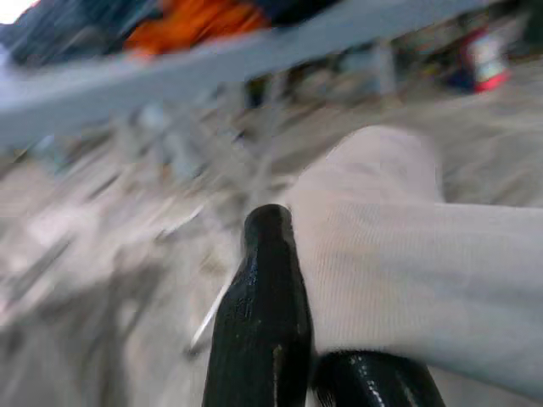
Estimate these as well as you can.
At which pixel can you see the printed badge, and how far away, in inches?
This photo doesn't show any printed badge.
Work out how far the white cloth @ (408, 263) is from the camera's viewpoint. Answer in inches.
About 2.4 inches from the camera.
